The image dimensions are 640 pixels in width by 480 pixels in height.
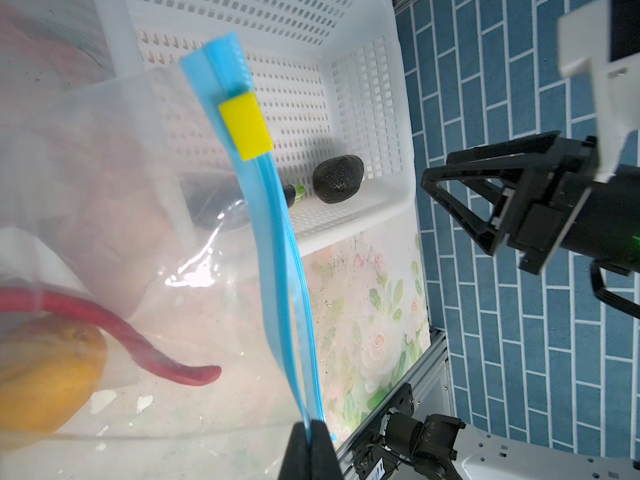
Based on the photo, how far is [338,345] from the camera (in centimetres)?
45.3

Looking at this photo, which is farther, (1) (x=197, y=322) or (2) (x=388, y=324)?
(2) (x=388, y=324)

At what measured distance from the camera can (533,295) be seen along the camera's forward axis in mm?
610

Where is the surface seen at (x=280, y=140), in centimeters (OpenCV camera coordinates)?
(-5.4, -12.0, 38.9)

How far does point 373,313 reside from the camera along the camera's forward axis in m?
0.528

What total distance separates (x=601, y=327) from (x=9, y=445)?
2.746ft

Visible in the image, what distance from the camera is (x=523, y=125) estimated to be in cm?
57.5

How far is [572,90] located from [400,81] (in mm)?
340

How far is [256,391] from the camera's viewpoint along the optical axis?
0.339 metres

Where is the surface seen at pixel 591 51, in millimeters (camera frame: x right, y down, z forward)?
(133, -86, 157)

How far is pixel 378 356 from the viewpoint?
21.01 inches

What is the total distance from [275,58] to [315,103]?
7.8cm

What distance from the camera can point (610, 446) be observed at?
1.858 feet

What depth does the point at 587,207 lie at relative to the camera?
0.180 meters

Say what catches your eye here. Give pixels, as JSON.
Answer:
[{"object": "zipper", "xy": [277, 236]}]

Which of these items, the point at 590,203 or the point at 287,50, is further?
the point at 287,50

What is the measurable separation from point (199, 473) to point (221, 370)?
102mm

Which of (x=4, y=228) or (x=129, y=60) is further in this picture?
(x=4, y=228)
